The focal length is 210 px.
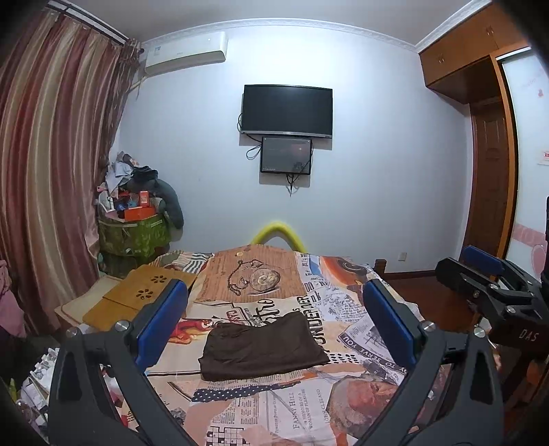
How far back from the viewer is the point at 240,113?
1607 millimetres

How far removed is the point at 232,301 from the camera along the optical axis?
73.7cm

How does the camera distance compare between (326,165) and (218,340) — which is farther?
(326,165)

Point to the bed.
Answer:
[302,405]

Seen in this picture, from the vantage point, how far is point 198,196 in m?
1.77

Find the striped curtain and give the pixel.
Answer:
(51, 172)

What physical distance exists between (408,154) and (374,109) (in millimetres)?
530

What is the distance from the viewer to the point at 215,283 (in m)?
0.82

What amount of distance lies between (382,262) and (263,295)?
32.41 inches

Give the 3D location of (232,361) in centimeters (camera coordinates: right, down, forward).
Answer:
(-9.1, 29.7, 36.9)

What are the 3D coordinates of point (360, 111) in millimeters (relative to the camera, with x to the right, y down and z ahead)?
(746, -969, 1564)

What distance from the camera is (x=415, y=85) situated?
1450 mm

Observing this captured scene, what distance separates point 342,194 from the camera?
5.708ft

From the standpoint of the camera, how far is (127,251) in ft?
4.57

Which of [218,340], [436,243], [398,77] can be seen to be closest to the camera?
[218,340]

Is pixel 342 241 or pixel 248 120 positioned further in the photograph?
pixel 342 241

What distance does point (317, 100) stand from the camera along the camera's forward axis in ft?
4.91

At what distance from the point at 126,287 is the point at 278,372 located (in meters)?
0.76

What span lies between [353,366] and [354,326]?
0.15 meters
